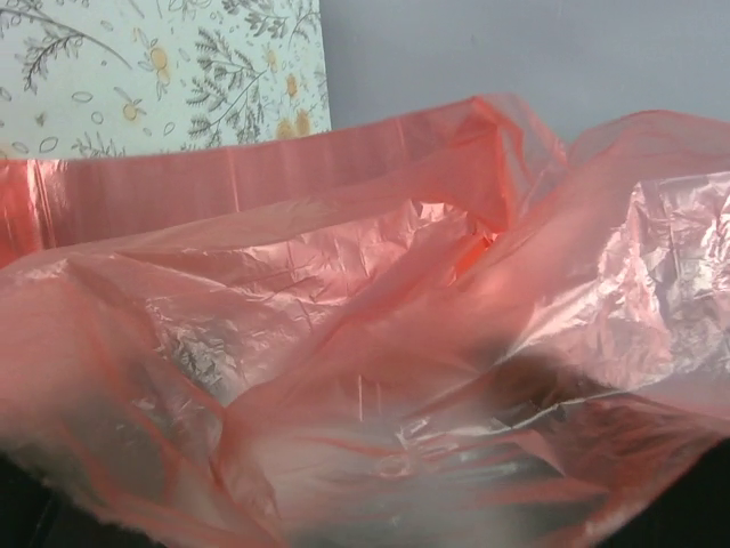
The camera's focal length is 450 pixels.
Operator: what depth is pixel (34, 30) at
Report lengths in centimetres. Leave out the unit.
Robot: 19.3
Operator: Of pixel (262, 77) and pixel (581, 129), which sits deeper in the scene?
Robot: pixel (581, 129)
Operator: Judging by depth only, is pixel (97, 56) nearer to the viewer than pixel (522, 81)? (Y/N)
Robot: Y
Operator: How far does pixel (688, 88) sit from pixel (262, 77)? Report lengths in centimetres. Leave out the unit.
Robot: 41.0
Operator: How far is pixel (607, 50) from me, looking through this camera? Report lengths in centimetres. Leave out the unit.
Robot: 44.2
Operator: I want to know how far pixel (688, 88) is from the camera. Report lengths in centimetres. Leave out the unit.
Robot: 43.5
Operator: Estimate how far pixel (607, 50) lies from pixel (34, 30) in the physical scene. Report lengths in centimetres. Leave out the unit.
Robot: 47.9
